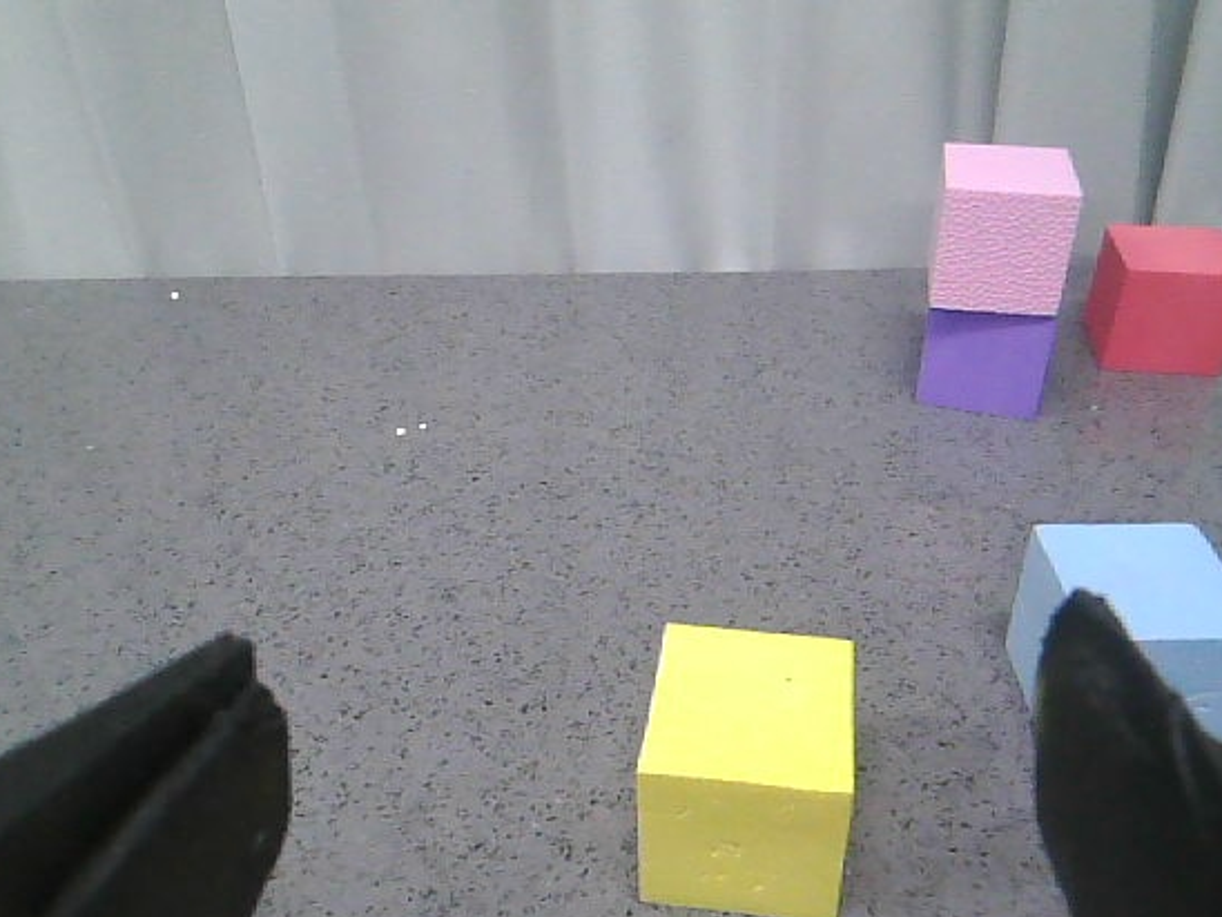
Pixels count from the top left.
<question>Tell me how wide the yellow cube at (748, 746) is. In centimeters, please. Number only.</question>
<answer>6</answer>
